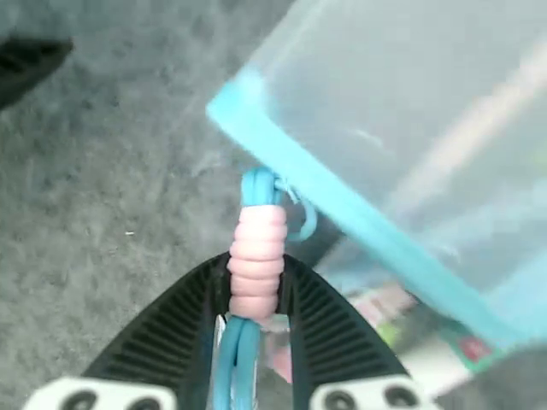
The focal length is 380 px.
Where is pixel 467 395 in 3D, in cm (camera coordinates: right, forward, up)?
(8.5, 17.6, -8.7)

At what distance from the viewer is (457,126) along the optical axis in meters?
0.139

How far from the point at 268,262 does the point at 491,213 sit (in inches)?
3.60

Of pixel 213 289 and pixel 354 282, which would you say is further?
pixel 354 282

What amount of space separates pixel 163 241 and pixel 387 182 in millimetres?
89

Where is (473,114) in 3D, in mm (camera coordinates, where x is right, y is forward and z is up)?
(68, 138, 32)

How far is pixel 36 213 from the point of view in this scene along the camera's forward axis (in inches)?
5.77

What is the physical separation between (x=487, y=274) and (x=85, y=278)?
16.3 centimetres

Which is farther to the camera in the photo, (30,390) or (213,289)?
(30,390)

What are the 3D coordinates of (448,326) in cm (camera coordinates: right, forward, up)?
(6.9, 16.1, -5.0)

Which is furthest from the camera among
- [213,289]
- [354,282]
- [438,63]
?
[354,282]

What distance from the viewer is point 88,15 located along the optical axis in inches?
4.92

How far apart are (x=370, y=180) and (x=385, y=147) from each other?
0.044ft

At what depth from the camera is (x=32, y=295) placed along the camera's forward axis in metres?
0.157

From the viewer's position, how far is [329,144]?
140mm

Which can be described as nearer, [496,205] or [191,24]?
[191,24]

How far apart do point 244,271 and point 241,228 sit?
0.55 inches

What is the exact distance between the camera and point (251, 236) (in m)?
0.121

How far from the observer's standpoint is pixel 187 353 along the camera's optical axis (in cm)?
8.7

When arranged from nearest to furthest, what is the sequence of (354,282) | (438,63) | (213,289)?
(213,289)
(438,63)
(354,282)

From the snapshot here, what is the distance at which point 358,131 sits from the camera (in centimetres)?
13.9

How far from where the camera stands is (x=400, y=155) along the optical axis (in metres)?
0.142

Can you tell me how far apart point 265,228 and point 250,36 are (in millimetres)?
64
